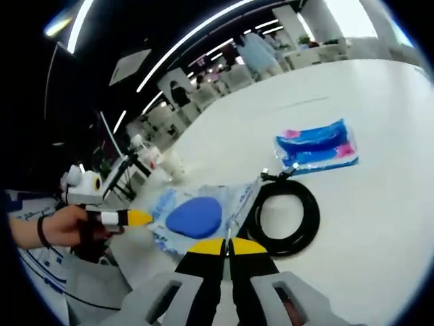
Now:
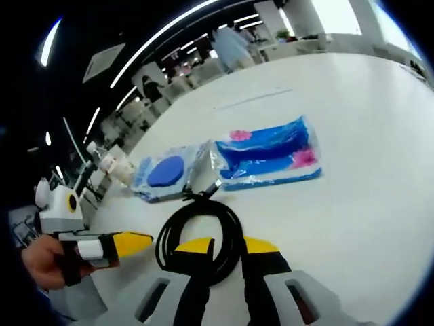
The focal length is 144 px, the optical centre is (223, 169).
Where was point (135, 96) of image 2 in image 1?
[162, 100]
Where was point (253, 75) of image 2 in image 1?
[287, 82]
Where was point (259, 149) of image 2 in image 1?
[312, 142]
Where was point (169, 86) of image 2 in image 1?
[198, 92]
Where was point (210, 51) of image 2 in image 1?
[236, 58]
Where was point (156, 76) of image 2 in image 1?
[183, 82]
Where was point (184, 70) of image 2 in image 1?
[211, 76]
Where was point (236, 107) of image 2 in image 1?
[279, 111]
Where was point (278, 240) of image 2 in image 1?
[334, 209]
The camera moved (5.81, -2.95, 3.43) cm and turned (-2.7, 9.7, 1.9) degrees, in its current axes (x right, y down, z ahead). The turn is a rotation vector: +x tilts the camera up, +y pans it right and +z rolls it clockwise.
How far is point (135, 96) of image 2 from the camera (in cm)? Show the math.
In image 1: (162, 100)
Lens distortion: too large to triangulate
Depth by eye ≈ 344.4 cm
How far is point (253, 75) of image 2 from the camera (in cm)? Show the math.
In image 1: (287, 82)
Lens distortion: too large to triangulate
Depth by eye ≈ 52.6 cm
